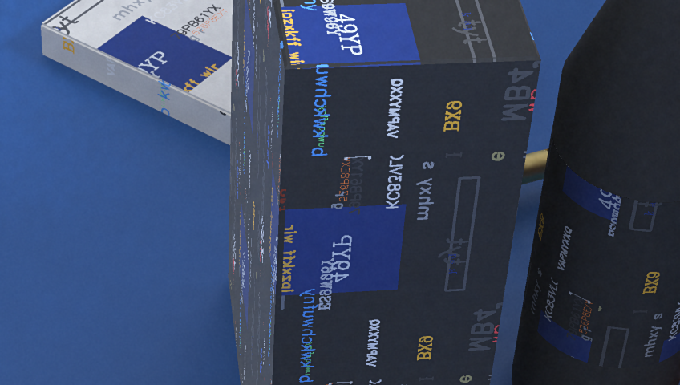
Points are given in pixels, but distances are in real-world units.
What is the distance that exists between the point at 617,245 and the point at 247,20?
13.8 centimetres

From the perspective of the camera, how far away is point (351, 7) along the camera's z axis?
458 millimetres

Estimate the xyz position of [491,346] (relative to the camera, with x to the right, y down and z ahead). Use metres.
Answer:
(0.044, 0.045, 0.514)

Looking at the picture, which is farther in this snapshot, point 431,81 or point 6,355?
point 6,355

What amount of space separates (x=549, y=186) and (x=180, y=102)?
0.217 meters

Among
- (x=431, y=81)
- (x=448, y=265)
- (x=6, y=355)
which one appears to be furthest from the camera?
(x=6, y=355)

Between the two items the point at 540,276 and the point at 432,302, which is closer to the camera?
the point at 432,302

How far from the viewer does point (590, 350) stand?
60.0cm

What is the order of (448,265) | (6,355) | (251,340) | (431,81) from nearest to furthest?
(431,81), (448,265), (251,340), (6,355)

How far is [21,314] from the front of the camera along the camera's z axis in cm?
66.3

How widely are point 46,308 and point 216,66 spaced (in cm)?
14.5

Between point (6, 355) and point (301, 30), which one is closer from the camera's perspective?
point (301, 30)

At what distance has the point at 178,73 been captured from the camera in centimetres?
75.2

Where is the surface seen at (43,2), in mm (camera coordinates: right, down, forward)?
(-136, -87, 814)

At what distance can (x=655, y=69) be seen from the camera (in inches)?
20.91

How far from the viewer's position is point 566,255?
58.3 centimetres

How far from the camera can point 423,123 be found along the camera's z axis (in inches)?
17.92

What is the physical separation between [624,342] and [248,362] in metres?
0.126

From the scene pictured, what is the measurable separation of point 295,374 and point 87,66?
0.973ft

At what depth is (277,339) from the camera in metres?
0.501

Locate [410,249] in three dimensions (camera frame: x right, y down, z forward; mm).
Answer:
(19, 16, 484)

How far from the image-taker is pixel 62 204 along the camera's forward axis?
2.331 feet

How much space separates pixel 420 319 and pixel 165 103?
279mm
